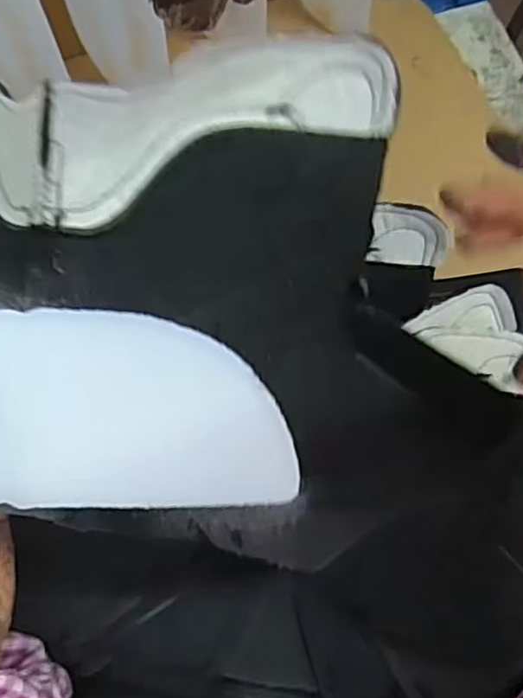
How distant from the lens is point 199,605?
1.082ft

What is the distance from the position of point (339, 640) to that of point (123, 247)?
0.216 metres

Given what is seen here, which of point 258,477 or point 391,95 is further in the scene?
point 391,95

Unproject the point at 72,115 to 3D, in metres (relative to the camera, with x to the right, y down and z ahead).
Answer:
(-0.075, -0.091, 0.265)

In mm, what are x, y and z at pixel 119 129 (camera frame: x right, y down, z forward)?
(-56, -84, 262)

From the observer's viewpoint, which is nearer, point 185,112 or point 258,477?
point 258,477

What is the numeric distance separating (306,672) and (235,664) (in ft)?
0.109

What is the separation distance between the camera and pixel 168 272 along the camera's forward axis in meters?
0.274

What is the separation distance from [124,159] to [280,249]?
0.069 m

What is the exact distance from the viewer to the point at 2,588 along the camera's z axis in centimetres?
27.4

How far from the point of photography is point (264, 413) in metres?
0.221

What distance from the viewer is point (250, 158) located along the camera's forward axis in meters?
0.262

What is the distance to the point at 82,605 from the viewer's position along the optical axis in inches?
13.12

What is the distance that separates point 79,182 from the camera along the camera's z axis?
0.872ft

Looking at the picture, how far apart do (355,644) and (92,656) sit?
13.1cm

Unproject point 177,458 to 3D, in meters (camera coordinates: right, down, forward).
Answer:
(-0.030, 0.037, 0.233)

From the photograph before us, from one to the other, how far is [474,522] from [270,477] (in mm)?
210

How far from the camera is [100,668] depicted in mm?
336

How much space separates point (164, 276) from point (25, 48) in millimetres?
299

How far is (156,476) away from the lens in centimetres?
23.5
